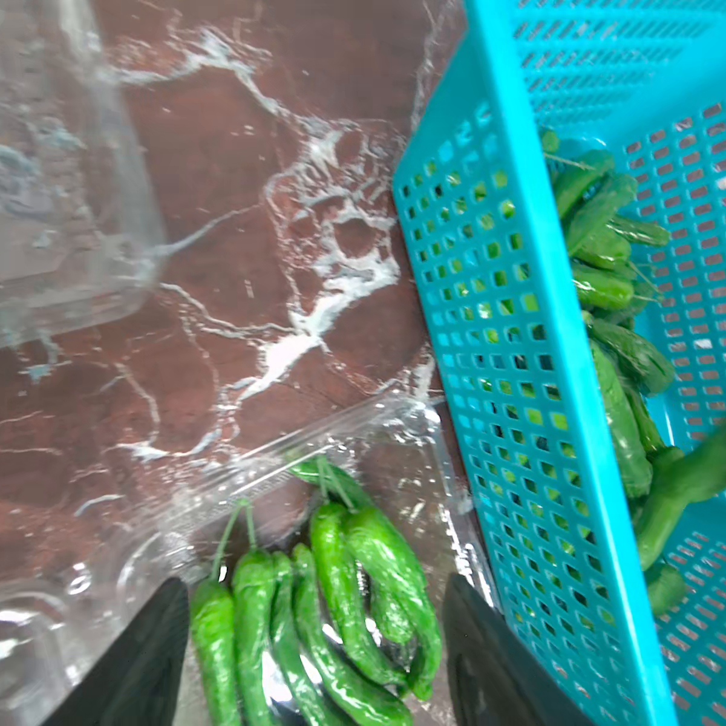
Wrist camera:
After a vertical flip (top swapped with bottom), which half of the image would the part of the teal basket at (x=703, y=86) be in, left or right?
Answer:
right
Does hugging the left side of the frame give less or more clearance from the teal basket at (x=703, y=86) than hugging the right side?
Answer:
more
